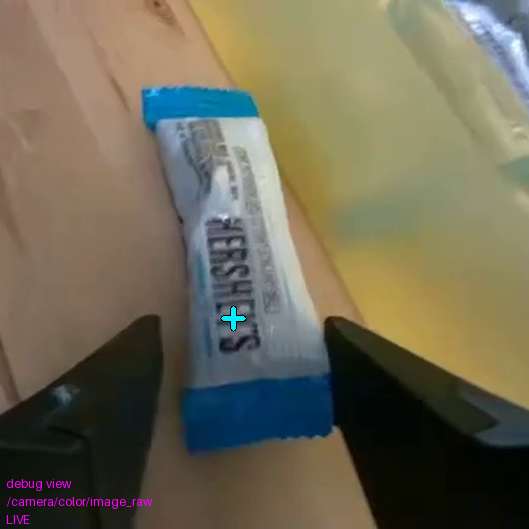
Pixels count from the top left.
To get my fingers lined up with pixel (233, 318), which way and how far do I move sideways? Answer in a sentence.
I need to move sideways to line up with pixel (233, 318), and the move is 0.5 cm to the left.

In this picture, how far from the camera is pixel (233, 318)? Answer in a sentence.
Pixel (233, 318) has a depth from the camera of 10.2 cm.

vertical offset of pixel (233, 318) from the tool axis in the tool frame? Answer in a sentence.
Viewed through the wrist-mounted camera, pixel (233, 318) is displaced vertically from the gripper's boresight by 0.9 cm up.

